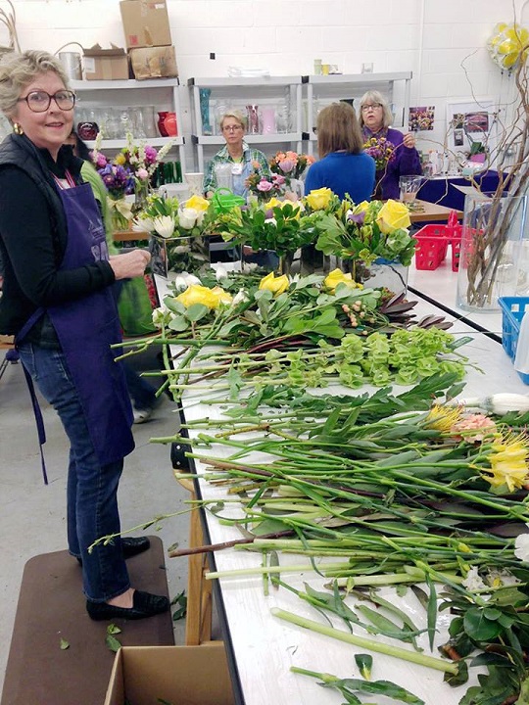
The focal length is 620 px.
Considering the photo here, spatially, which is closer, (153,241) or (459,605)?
(459,605)

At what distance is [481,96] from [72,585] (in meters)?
5.88

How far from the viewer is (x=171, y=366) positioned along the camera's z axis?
1.58 meters

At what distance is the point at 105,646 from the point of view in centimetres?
182

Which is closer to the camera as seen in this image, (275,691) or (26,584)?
(275,691)

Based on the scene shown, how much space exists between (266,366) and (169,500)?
4.61 ft

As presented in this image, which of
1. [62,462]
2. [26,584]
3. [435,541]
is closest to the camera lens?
[435,541]

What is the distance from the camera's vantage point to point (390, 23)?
572 centimetres

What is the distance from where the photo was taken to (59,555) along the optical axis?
2.24 meters

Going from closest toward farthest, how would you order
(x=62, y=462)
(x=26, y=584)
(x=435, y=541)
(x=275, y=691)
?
(x=275, y=691) < (x=435, y=541) < (x=26, y=584) < (x=62, y=462)

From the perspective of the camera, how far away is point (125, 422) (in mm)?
1765

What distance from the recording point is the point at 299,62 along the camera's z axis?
18.5 feet

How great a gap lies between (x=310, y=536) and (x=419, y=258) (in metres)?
1.83

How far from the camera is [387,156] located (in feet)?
13.3

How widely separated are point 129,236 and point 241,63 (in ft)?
9.35

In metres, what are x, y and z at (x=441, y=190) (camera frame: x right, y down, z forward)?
(1.55, -1.43, 5.43)

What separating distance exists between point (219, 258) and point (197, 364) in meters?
1.55

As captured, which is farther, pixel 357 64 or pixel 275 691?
pixel 357 64

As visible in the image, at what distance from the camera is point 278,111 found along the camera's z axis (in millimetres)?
5391

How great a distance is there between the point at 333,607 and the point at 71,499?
4.71ft

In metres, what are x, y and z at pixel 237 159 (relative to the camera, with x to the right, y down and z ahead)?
(-0.19, -1.40, 4.46)

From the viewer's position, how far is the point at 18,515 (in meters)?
2.59

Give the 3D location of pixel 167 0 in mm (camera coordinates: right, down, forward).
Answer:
(-826, -2985, 5234)
